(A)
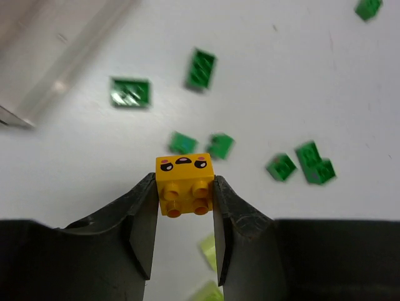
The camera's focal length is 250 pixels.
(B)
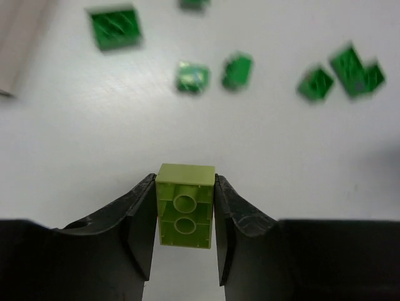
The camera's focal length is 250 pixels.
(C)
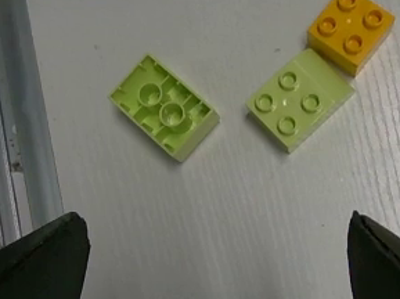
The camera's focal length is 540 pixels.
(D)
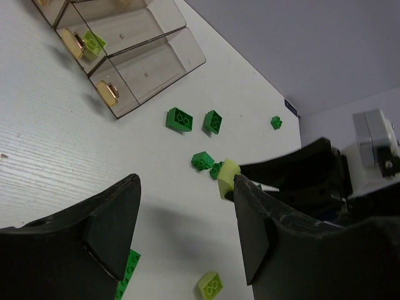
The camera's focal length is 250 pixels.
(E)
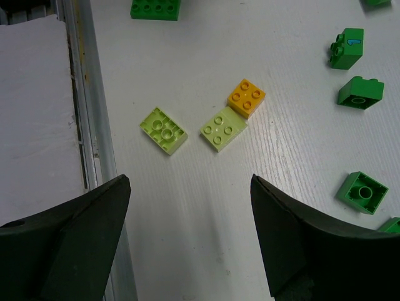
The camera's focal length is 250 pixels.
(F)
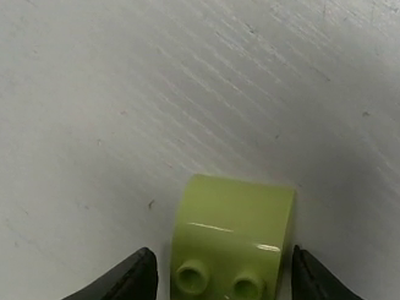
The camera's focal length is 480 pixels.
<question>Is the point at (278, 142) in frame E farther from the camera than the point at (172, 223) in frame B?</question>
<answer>Yes.</answer>
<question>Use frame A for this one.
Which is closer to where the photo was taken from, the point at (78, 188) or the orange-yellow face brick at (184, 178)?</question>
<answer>The orange-yellow face brick at (184, 178).</answer>
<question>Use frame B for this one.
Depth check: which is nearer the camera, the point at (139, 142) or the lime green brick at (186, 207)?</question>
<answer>The lime green brick at (186, 207).</answer>
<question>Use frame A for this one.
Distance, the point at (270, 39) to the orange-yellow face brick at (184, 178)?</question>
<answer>33.4 centimetres.</answer>
